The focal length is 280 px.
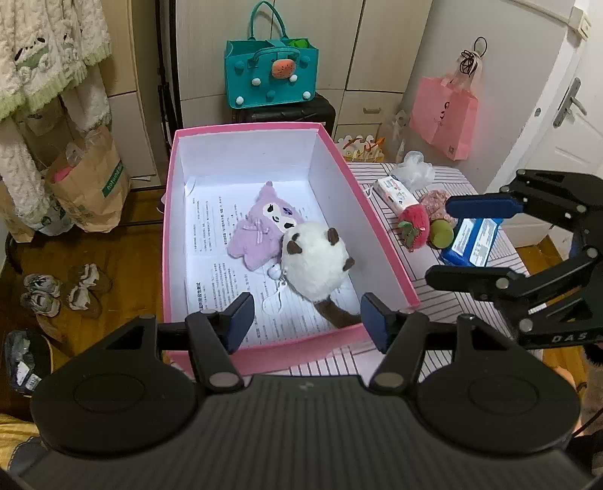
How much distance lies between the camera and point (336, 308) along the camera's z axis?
1.046ft

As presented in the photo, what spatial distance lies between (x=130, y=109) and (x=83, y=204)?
1.479 ft

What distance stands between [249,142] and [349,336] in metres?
0.285

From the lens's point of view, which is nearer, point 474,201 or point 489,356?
point 489,356

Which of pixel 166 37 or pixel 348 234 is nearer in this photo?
pixel 348 234

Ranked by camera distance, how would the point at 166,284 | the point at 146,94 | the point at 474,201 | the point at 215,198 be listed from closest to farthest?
the point at 474,201, the point at 166,284, the point at 215,198, the point at 146,94

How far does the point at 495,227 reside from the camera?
0.401 metres

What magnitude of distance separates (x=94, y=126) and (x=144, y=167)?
37.5cm

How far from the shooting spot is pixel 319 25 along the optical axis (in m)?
0.845

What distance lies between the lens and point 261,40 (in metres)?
0.784

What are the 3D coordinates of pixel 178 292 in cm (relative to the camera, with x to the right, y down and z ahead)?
(-11.9, 5.7, 24.4)

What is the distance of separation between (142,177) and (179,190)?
108.7cm

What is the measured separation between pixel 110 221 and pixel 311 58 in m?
0.930

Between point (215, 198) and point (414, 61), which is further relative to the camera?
point (414, 61)

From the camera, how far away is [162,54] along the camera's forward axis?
900mm

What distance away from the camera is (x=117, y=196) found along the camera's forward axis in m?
0.904

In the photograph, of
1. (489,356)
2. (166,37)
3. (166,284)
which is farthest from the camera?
(166,37)

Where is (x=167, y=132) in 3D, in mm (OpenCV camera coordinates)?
(-670, -488, 1202)

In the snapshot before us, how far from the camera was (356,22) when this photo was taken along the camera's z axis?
868 millimetres

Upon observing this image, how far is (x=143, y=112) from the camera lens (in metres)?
0.968

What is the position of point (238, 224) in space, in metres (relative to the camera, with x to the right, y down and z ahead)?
(-0.082, -0.009, 0.346)

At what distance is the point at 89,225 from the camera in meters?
0.841

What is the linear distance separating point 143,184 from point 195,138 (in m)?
1.113
